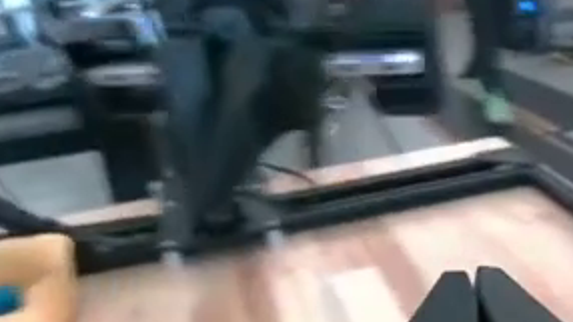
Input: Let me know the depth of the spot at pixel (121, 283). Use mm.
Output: 689
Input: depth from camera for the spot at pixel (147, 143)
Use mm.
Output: 1120
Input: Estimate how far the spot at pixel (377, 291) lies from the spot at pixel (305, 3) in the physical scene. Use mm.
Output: 365
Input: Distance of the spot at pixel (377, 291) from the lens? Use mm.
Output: 598
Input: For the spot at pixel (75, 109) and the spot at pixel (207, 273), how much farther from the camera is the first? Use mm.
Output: 458
